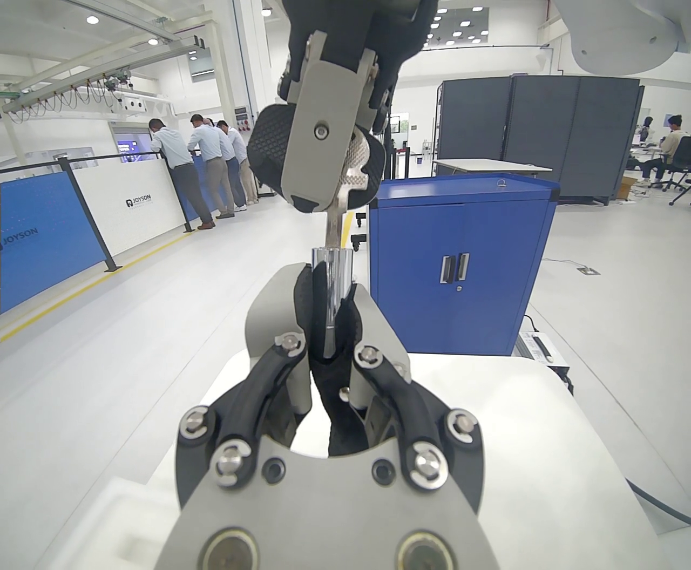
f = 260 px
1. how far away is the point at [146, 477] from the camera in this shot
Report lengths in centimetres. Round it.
89 centimetres
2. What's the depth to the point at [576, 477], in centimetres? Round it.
28 centimetres
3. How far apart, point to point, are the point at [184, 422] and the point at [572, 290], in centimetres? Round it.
236 centimetres
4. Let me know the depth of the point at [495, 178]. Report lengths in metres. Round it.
1.04 metres
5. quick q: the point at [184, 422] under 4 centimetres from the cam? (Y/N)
N
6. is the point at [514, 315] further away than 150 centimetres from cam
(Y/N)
N
